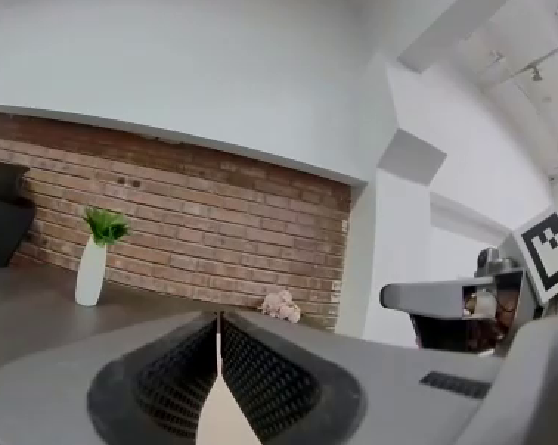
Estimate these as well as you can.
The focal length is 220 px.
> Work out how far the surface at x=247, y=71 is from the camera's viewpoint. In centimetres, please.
96.6 centimetres.
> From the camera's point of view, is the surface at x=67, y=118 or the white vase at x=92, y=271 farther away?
The surface at x=67, y=118.
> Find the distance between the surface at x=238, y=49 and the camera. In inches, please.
37.9 inches.
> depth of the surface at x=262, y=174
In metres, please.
1.079 metres.
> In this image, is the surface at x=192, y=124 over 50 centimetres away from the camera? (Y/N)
Y.
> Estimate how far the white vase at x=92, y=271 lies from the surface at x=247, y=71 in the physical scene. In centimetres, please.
110.2 centimetres.
